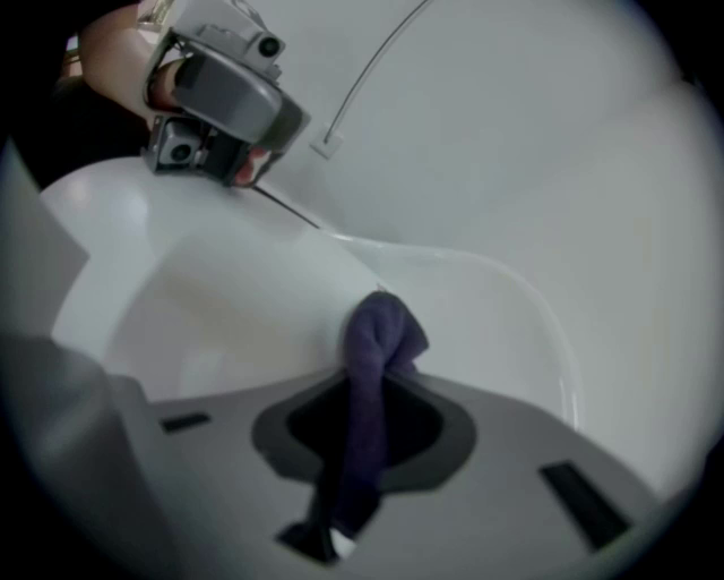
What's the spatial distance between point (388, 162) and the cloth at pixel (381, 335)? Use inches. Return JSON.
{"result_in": 23.9}
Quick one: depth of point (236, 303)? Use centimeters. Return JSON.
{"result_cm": 8.4}
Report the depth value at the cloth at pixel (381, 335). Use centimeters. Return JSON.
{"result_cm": 11.0}
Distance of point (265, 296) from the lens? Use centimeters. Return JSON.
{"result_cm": 9.9}
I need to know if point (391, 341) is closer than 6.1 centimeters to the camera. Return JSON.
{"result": false}
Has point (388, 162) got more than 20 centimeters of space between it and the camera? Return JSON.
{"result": true}
